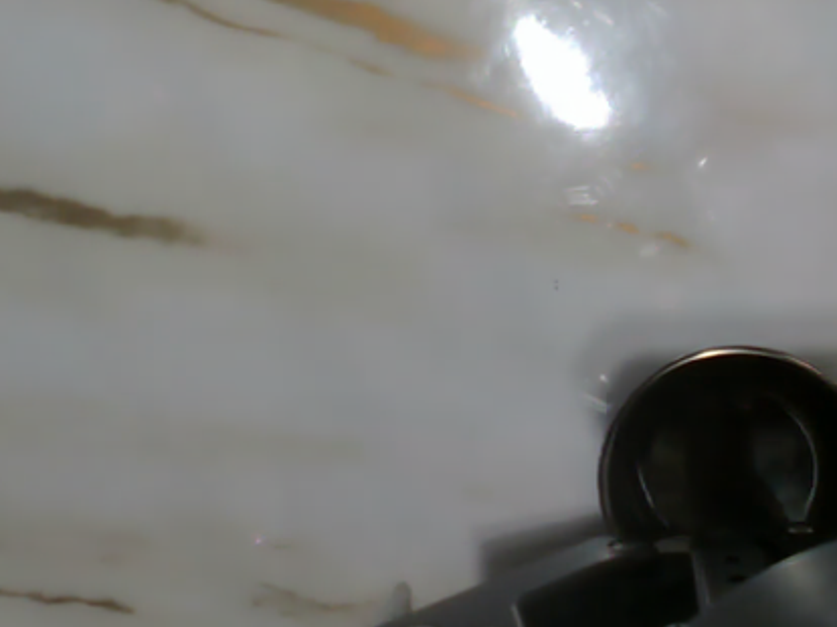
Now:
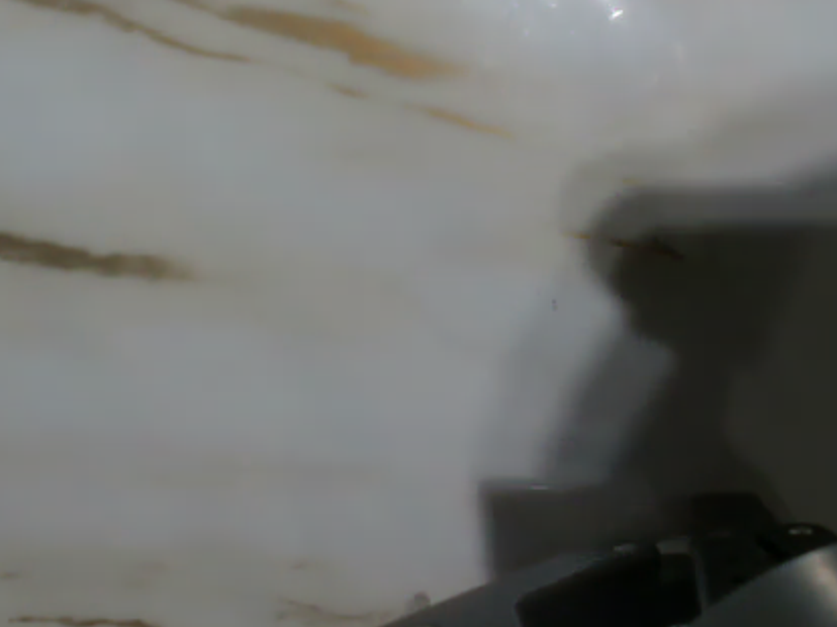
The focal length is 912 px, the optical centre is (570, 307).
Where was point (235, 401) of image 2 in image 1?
[234, 370]
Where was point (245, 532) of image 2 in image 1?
[230, 509]
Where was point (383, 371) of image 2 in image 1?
[382, 346]
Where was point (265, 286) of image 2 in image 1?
[275, 254]
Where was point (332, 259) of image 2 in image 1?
[342, 231]
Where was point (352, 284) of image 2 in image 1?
[360, 256]
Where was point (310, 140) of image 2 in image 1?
[331, 114]
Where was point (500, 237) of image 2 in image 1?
[507, 216]
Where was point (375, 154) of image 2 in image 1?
[391, 130]
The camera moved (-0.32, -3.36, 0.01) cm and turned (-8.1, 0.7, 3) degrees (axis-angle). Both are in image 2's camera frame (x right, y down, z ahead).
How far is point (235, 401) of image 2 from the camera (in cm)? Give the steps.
Match in image 1: (234, 370)
Lens distortion: small
With the camera's turn undone = (234, 370) rotated by (8.1, -0.7, -3) degrees = (222, 259)
Disparity in y = 259 − 401 = -142 px
Pixels from centre = 259 − 307 = -48 px
Depth = (focal length × move down − pixels from centre × move ahead) / disparity = (912 × (-3.36) − (-48) × 0.01) / (-142) = (-3064.32 − (-0.48)) / (-142) = -3063.84 / (-142) = 21.6 cm
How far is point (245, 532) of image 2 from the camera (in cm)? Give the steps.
Match in image 1: (230, 509)
Lens distortion: small
With the camera's turn undone = (230, 509) rotated by (8.1, -0.7, -3) degrees = (232, 395)
Disparity in y = 395 − 532 = -137 px
Pixels from centre = 395 − 307 = 88 px
Depth = (focal length × move down − pixels from centre × move ahead) / disparity = (912 × (-3.36) − 88 × 0.01) / (-137) = (-3064.32 − 0.88) / (-137) = -3065.2 / (-137) = 22.4 cm
